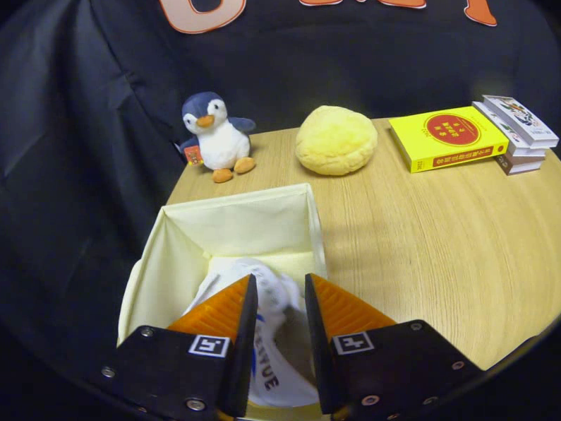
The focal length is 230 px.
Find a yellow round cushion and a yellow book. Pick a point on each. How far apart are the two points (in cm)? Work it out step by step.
Yellow round cushion: pixel (336, 139), depth ≈ 38.7 cm
Yellow book: pixel (447, 137), depth ≈ 38.7 cm
Offset across the image ≈ 25.8 cm
Depth offset = 38.7 - 38.7 = 0.0 cm
Straight-line distance = √(offset across the image² + depth offset²) = √(25.8² + 0.0²) = 25.8 cm
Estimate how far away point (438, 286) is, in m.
0.242
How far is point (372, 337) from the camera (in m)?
0.066
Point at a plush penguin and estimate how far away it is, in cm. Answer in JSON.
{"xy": [216, 135], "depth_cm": 47.0}
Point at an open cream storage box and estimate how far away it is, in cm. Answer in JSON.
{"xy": [242, 219], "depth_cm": 26.7}
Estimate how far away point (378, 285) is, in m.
0.276
